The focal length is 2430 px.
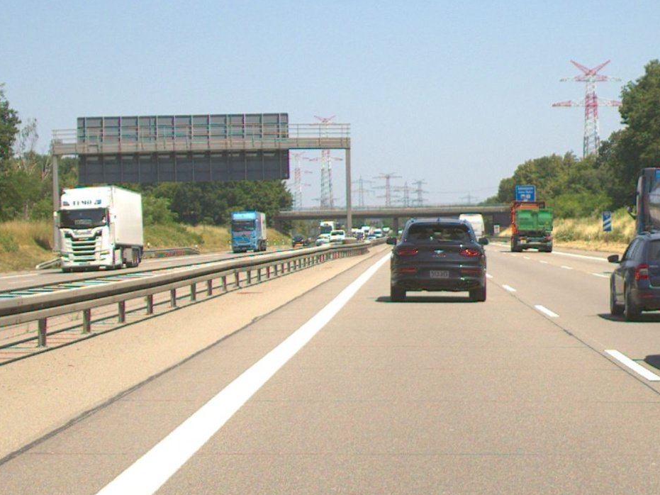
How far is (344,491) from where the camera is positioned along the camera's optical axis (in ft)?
46.0

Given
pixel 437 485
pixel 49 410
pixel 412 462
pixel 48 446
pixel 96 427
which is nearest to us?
pixel 437 485

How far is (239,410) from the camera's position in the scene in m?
20.0

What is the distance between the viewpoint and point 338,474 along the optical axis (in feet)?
48.9

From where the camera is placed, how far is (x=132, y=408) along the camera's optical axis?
65.5 feet

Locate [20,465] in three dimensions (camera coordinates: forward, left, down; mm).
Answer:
(15381, 1946, 1362)

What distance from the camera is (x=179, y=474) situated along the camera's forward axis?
1492 centimetres

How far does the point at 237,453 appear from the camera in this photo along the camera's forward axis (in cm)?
1617

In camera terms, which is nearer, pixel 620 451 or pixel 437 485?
pixel 437 485

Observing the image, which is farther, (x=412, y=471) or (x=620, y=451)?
(x=620, y=451)

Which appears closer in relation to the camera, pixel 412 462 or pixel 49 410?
pixel 412 462

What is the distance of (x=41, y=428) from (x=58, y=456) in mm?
2278

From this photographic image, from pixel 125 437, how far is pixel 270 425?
1348 millimetres

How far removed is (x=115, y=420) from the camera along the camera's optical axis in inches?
750

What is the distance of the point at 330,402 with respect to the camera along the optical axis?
68.4ft

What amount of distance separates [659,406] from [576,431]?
8.00 ft

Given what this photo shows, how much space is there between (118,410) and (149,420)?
2.99ft

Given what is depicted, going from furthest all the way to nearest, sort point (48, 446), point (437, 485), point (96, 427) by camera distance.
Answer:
point (96, 427) → point (48, 446) → point (437, 485)

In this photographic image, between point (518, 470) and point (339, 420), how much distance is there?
417cm

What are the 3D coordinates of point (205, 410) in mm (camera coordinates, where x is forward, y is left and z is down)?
(20083, 1025, 1334)

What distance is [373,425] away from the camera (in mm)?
18474

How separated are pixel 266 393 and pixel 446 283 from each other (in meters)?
26.1

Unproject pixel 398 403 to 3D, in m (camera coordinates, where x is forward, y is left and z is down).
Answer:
(20.92, -0.59, 1.33)
